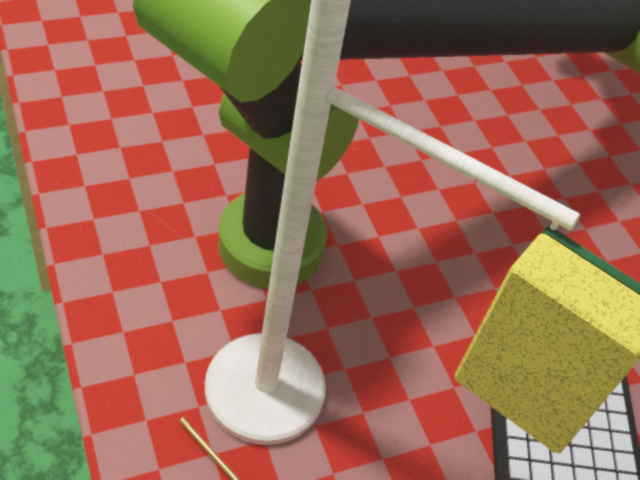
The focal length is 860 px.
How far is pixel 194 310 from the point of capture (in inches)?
31.26

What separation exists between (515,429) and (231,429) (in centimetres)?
24.5

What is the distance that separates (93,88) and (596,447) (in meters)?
0.643

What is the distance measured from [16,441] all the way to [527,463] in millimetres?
1093

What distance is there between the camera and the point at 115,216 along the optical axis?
0.851 m

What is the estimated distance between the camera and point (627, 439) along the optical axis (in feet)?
2.461

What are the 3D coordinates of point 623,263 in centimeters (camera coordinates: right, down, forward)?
(32.0, 2.5, 90.1)

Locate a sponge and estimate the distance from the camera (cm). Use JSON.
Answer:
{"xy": [555, 339], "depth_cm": 42.2}

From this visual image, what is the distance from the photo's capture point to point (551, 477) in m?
0.718

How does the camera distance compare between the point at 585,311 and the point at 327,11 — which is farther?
the point at 327,11

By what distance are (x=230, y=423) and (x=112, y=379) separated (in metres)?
0.113

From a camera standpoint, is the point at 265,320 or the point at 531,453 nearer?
the point at 265,320

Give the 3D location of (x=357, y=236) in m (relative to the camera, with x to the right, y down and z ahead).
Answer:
(0.038, -0.004, 0.876)

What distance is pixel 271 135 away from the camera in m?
0.675

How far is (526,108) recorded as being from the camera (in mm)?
1038

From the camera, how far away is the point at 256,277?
80.4cm

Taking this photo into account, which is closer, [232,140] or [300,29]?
[300,29]

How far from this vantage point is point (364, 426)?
0.743 metres
